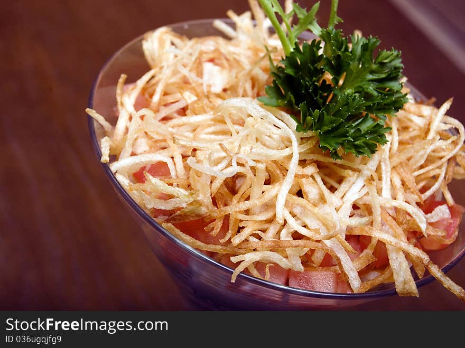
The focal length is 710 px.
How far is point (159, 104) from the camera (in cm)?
21.9
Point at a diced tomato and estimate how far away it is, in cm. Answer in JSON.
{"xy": [201, 232], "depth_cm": 19.2}
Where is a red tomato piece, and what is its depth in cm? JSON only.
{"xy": [314, 280], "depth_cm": 18.9}
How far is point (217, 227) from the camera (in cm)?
18.4
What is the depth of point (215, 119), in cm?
20.6
